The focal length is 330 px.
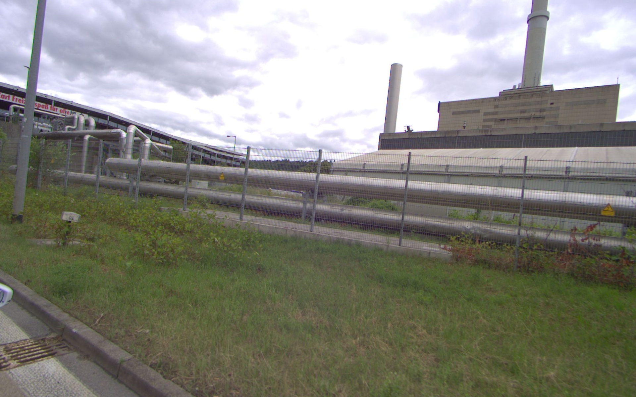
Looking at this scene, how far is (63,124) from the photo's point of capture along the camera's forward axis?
55986 millimetres

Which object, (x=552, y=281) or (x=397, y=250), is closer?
(x=552, y=281)

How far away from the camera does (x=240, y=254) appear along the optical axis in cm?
676

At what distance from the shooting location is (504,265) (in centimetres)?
719

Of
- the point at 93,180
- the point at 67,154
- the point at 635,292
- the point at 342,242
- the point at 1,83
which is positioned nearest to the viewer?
the point at 635,292

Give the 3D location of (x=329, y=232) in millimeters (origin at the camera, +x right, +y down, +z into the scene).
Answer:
(302, 731, 9839)

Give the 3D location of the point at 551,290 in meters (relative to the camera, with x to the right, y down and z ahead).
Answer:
(4.14, 1.42, 5.83)

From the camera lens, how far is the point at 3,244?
5602 millimetres

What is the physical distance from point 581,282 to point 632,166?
20.7 meters

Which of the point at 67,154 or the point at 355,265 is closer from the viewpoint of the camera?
the point at 355,265

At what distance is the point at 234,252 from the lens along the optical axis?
20.5ft

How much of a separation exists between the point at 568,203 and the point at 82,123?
63810 millimetres

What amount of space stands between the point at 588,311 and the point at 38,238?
10115 mm

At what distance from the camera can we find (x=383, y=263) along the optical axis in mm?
7080

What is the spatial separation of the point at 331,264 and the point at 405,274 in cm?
152

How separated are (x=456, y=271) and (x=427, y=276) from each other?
3.44ft

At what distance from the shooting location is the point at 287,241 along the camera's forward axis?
8.60 metres

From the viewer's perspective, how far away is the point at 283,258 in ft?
22.4

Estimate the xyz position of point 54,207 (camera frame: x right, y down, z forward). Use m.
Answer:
(-8.76, 0.01, 10.80)

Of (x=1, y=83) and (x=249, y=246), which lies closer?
(x=249, y=246)

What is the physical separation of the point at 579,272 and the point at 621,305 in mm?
1626

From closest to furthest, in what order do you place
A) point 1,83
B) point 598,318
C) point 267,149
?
point 598,318 → point 267,149 → point 1,83

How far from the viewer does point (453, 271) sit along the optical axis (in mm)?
6978
